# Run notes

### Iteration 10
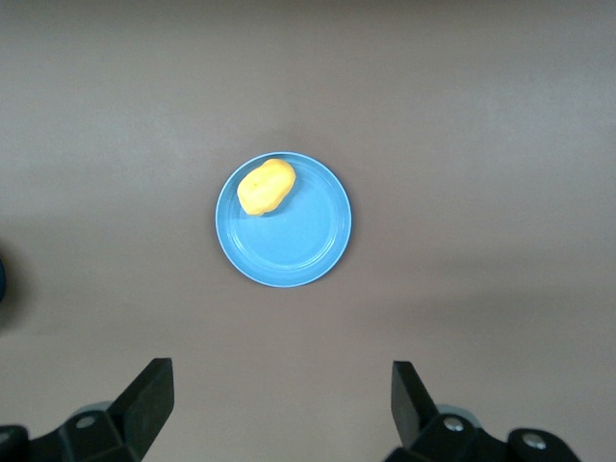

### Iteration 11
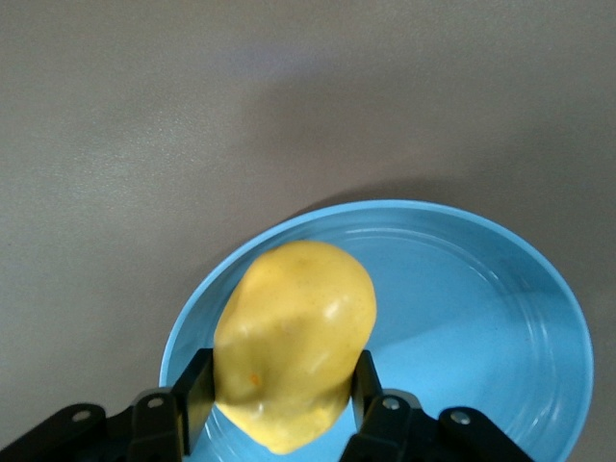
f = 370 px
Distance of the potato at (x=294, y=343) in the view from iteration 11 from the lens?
I'd estimate 5.3in.

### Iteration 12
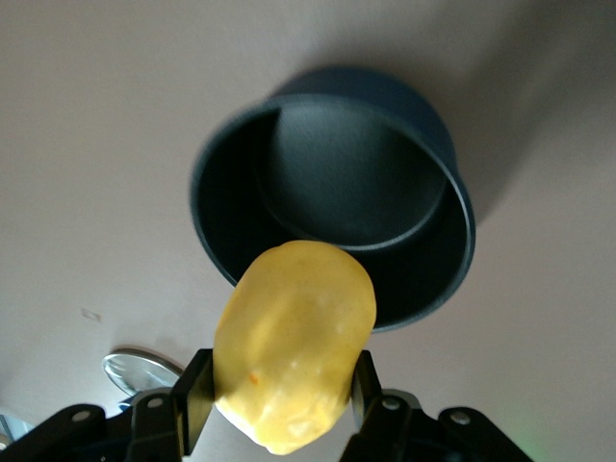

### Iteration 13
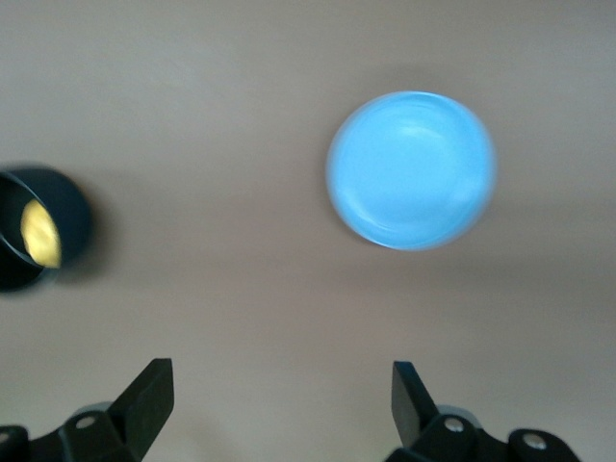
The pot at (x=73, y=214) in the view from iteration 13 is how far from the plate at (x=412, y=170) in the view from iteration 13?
Just about 18.0in.
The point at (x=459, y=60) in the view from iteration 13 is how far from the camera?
18.0in or so.
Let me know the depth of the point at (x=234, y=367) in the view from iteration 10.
About 23.4in from the camera.
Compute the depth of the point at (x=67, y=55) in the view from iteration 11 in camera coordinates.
It's about 6.1in away.
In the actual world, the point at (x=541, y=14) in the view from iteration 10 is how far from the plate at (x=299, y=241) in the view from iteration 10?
Close to 18.7in.
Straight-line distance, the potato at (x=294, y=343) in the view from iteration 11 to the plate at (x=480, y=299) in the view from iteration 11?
It comes to 3.8in.
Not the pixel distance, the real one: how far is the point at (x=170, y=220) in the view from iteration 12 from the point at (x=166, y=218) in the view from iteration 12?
Around 0.2in, point to point.
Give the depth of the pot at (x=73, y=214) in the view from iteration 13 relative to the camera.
About 19.6in from the camera.
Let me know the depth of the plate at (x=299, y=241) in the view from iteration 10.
The plate at (x=299, y=241) in the view from iteration 10 sits about 22.2in away.
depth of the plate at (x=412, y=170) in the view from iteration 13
It's 19.2in away.
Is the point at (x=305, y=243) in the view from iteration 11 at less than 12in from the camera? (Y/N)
Y.
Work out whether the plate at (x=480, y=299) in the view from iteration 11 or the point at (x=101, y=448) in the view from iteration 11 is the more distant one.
I'd go with the plate at (x=480, y=299) in the view from iteration 11.
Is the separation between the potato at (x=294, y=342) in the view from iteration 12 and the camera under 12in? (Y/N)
Y.
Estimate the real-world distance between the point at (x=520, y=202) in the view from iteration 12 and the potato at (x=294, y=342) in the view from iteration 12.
I get 8.3in.
